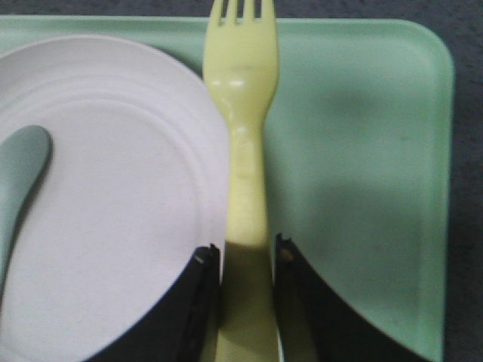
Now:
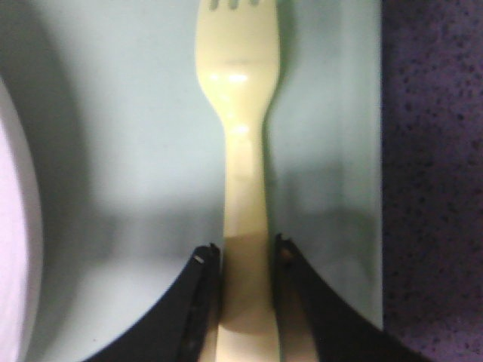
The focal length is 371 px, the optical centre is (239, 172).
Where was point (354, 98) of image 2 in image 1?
[433, 204]
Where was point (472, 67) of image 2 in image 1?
out of view
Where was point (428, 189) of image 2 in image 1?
[476, 264]
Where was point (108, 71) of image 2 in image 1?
[287, 171]
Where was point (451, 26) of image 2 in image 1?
out of view
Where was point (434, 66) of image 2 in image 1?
[478, 192]
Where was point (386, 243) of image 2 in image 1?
[451, 295]
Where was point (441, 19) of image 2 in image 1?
[481, 167]
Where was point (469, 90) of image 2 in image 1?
out of view
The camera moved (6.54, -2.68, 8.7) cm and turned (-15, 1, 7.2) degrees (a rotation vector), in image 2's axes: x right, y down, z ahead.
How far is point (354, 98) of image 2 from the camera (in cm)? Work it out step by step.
In image 1: (433, 204)
Lens distortion: small
Corrected for the turn = (433, 204) rotated by (15, -1, -7.2) degrees = (425, 82)
Shift in x = 425 - 354 = 71 px
Pixels from centre = 425 - 239 = 186 px
Depth = (focal length * move right - pixels from centre * move ahead) / shift = (371 * 6.54 - 186 * 8.7) / 71 = (2426.34 - 1618.2) / 71 = 808.14 / 71 = 11.4 cm
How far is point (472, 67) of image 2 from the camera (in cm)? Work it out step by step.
In image 1: out of view, so can't triangulate
Depth: about 11.8 cm
